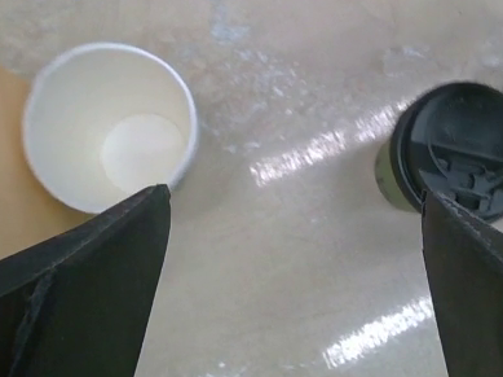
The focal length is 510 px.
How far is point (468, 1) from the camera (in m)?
0.455
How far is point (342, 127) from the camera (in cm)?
41.1
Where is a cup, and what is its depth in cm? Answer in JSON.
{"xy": [110, 117], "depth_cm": 35.6}
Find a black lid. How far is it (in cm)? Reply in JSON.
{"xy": [460, 143], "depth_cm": 30.1}
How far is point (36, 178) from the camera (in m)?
0.264
